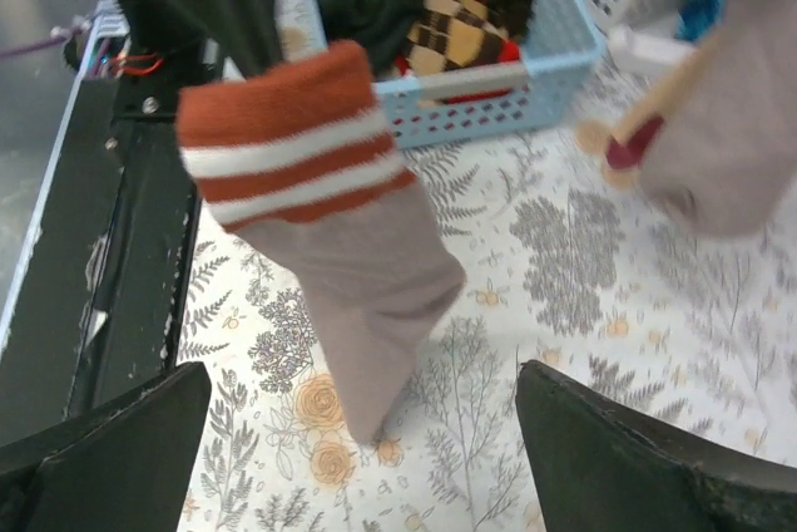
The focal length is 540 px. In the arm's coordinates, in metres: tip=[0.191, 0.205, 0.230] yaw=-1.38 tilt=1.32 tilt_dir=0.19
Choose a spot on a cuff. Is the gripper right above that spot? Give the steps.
Cuff: at (288, 149)
Going straight down, the gripper lands at: (364, 486)
Offset right in the picture ≈ -0.020 m
Offset up in the picture ≈ 0.056 m
Picture right, in the arm's axes = (cos(yaw), sin(yaw)) = (cos(-1.38), sin(-1.38)) = (0.190, -0.982)
Picture up, in the arm's axes = (-sin(yaw), cos(yaw)) = (0.982, 0.190)
Move = offset right * picture right + offset up * picture up = -0.020 * (0.190, -0.982) + 0.056 * (0.982, 0.190) = (0.051, 0.030) m
Target = tip + move = (0.191, 0.205) + (0.051, 0.030) = (0.242, 0.235) m
Distance to move = sqrt(0.051^2 + 0.030^2) = 0.059 m
Lined up (within 0.02 m)? 0.059 >= 0.02, so no
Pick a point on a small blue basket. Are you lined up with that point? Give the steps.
Small blue basket: at (580, 44)
Going straight down, the gripper lands at: (364, 486)
Offset right in the picture ≈ 0.170 m
Offset up in the picture ≈ 0.321 m
Picture right, in the arm's axes = (cos(yaw), sin(yaw)) = (cos(-1.38), sin(-1.38)) = (0.190, -0.982)
Picture up, in the arm's axes = (-sin(yaw), cos(yaw)) = (0.982, 0.190)
Move = offset right * picture right + offset up * picture up = 0.170 * (0.190, -0.982) + 0.321 * (0.982, 0.190) = (0.348, -0.106) m
Target = tip + move = (0.191, 0.205) + (0.348, -0.106) = (0.539, 0.099) m
Distance to move = sqrt(0.348^2 + (-0.106)^2) = 0.364 m
Lined up (within 0.02 m)? 0.364 >= 0.02, so no
